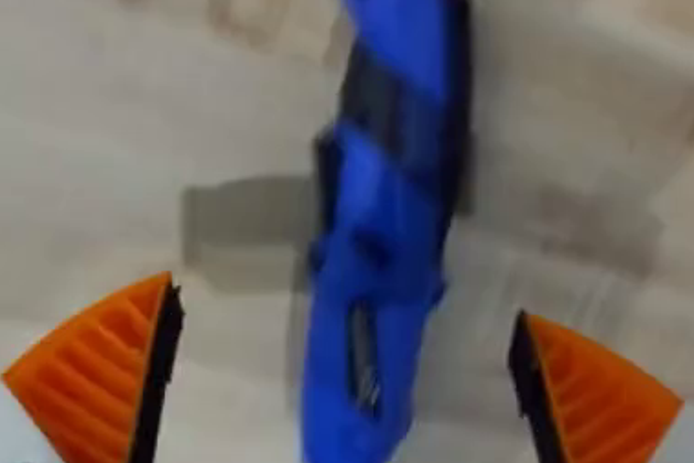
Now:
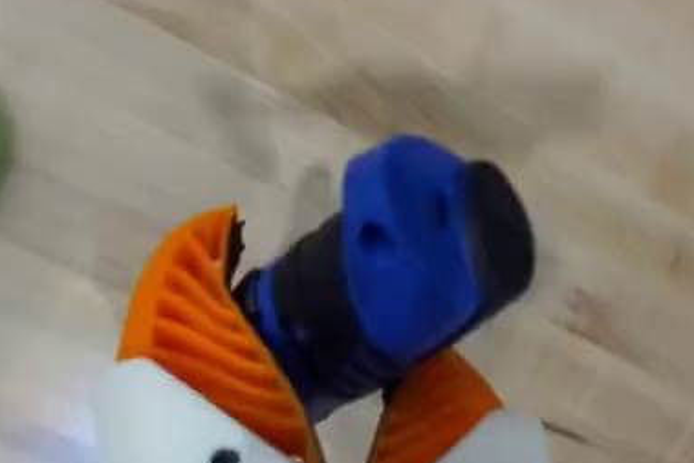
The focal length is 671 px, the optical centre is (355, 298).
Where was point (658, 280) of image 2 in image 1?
[673, 157]
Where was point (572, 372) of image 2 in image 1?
[558, 304]
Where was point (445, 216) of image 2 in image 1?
moved
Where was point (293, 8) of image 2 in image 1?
out of view
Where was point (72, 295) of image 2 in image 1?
out of view
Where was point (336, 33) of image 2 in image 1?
out of view
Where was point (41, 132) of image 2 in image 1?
out of view
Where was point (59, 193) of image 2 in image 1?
out of view
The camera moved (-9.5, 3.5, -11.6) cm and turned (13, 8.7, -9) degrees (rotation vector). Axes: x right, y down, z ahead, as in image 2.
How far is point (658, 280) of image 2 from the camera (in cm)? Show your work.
Match in image 1: (673, 157)
Lens distortion: small
Corrected for the turn = (673, 157) rotated by (-13, -8.7, 9) degrees = (558, 354)
Disparity in x = 558 - 658 = -100 px
Pixels from centre = 558 - 355 = 203 px
Depth = (focal length * move right - pixels from centre * move ahead) / disparity = (671 * (-9.5) - 203 * (-11.6)) / (-100) = (-6374.5 - (-2354.8)) / (-100) = -4019.7 / (-100) = 40.2 cm
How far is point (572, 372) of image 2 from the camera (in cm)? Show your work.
Match in image 1: (558, 304)
Lens distortion: small
Corrected for the turn = (558, 304) rotated by (-13, -8.7, 9) degrees = (440, 480)
Disparity in x = 440 - 572 = -132 px
Pixels from centre = 440 - 355 = 85 px
Depth = (focal length * move right - pixels from centre * move ahead) / disparity = (671 * (-9.5) - 85 * (-11.6)) / (-132) = (-6374.5 - (-986)) / (-132) = -5388.5 / (-132) = 40.8 cm
